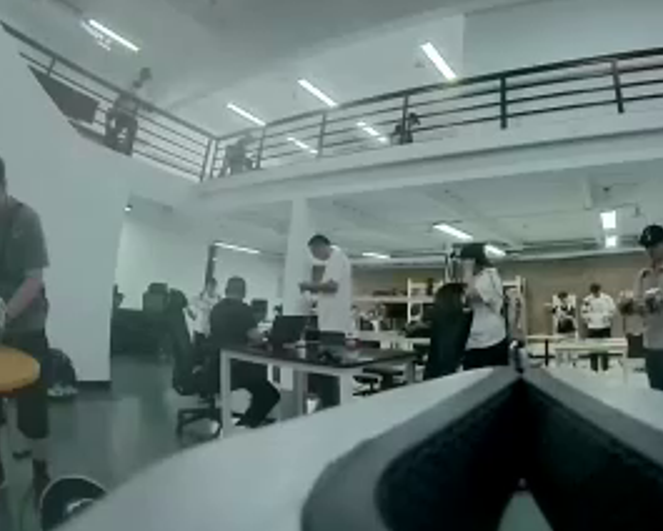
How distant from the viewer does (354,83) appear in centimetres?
656.9

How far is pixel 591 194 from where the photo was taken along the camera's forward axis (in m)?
3.620

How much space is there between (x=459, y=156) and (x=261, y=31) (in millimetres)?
4339

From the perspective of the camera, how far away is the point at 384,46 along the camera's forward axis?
541.6cm

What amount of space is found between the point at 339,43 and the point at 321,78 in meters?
1.463

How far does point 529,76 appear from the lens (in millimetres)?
3251

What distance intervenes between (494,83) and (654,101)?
1769 millimetres

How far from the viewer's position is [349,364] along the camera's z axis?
220.8 cm

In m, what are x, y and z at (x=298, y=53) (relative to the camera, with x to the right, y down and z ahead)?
(-0.702, -3.116, 5.514)

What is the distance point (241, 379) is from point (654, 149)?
12.857ft

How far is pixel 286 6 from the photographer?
5461mm

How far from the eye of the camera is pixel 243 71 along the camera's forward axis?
6.133 metres

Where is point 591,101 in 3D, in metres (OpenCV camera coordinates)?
(2.401, -1.571, 2.791)

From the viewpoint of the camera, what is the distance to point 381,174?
13.371 feet

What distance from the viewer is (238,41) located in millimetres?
6121

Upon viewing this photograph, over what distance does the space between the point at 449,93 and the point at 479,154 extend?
3.544 ft

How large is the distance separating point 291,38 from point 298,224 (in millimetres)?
2984

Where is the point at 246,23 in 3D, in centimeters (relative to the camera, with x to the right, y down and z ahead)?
(-173.3, -386.1, 600.2)
